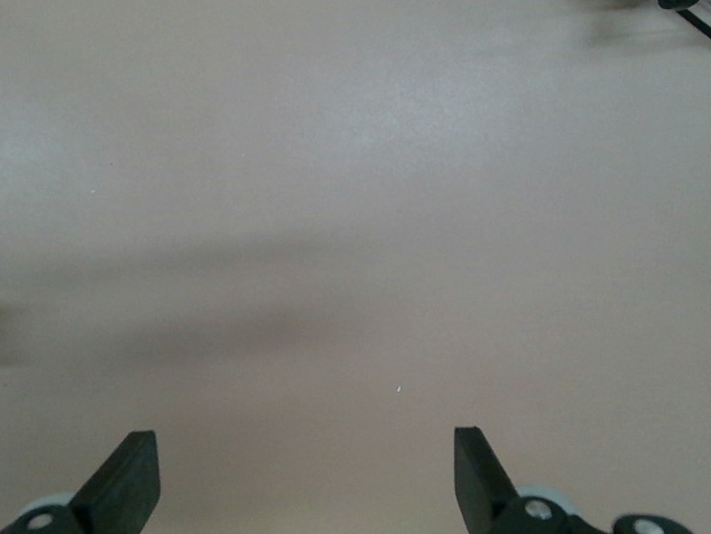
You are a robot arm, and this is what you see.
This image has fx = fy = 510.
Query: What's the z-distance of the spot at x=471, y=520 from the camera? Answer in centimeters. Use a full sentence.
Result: Along the camera's viewing axis, the spot at x=471, y=520 is 13.4 cm out.
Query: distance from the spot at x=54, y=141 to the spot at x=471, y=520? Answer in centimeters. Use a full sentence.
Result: The distance from the spot at x=54, y=141 to the spot at x=471, y=520 is 61.6 cm.
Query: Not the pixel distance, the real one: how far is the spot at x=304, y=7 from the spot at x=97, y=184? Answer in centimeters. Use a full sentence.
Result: A string stretched from the spot at x=304, y=7 to the spot at x=97, y=184 would measure 31.4 cm.
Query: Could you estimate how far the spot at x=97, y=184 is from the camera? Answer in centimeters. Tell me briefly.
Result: The camera depth at the spot at x=97, y=184 is 58.0 cm.
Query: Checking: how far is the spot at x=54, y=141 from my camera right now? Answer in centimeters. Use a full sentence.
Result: Measured from the camera, the spot at x=54, y=141 is 56.9 cm away.
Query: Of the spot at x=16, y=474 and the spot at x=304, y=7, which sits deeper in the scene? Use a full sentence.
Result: Of the pair the spot at x=16, y=474 and the spot at x=304, y=7, the one farther out is the spot at x=16, y=474.
